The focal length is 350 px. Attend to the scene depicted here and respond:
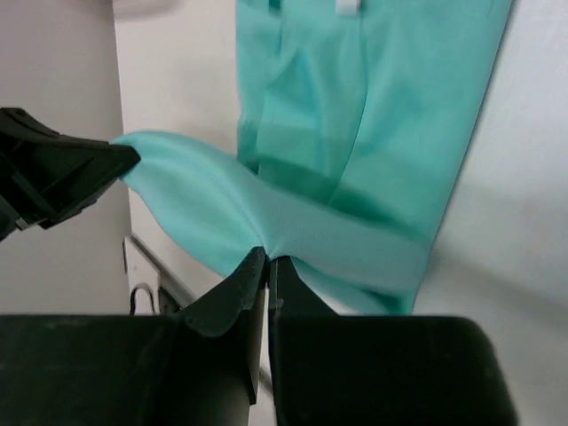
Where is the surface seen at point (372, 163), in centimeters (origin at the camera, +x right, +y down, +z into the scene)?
(6.8, -4.2, 26.8)

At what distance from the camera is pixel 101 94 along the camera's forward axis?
66.6 centimetres

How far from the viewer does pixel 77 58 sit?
62.3 cm

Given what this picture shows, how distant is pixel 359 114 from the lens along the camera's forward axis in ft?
0.888

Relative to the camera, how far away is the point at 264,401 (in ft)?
0.235

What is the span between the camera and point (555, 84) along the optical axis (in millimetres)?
178

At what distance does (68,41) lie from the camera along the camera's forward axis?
1.990ft

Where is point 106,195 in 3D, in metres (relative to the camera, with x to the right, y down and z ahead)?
(-0.384, -0.049, 0.747)

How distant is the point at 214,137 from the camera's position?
0.438 meters

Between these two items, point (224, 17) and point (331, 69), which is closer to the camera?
point (331, 69)

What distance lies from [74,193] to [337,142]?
0.231 meters

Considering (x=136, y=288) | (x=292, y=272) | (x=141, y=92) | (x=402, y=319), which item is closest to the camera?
(x=402, y=319)

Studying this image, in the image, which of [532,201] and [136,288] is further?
[136,288]

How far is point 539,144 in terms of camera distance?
187 millimetres

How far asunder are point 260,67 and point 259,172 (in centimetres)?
10.4

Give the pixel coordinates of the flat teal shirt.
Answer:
[391,106]

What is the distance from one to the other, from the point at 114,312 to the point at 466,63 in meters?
0.942

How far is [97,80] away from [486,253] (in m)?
0.709
